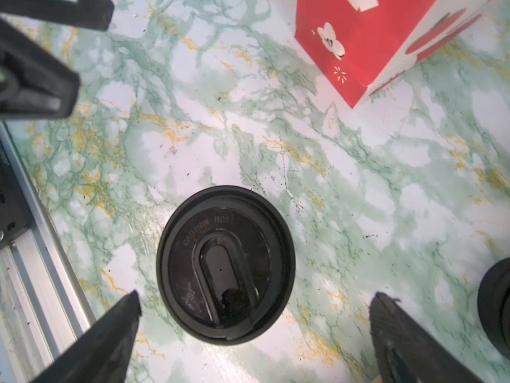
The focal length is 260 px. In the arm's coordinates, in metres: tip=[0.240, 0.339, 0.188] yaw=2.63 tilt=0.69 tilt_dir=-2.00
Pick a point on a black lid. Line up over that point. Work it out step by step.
Black lid: at (226, 264)
Going straight down, the gripper lands at: (256, 276)
Offset right in the image ≈ -0.017 m
Offset up in the image ≈ 0.006 m
Image right, in the arm's axes = (cos(yaw), sin(yaw)) = (cos(2.63), sin(2.63)) = (-0.872, 0.490)
Image up, in the arm's axes = (-sin(yaw), cos(yaw)) = (-0.490, -0.872)
Move = offset right · image right + offset up · image up = -0.017 · (-0.872, 0.490) + 0.006 · (-0.490, -0.872) = (0.012, -0.014) m
Goal = tip + move = (0.240, 0.339) + (0.012, -0.014) = (0.252, 0.325) m
Length of the move = √(0.012² + (-0.014)²) = 0.018 m
Lined up before moving (within 0.02 m)? 0.018 < 0.02, so yes
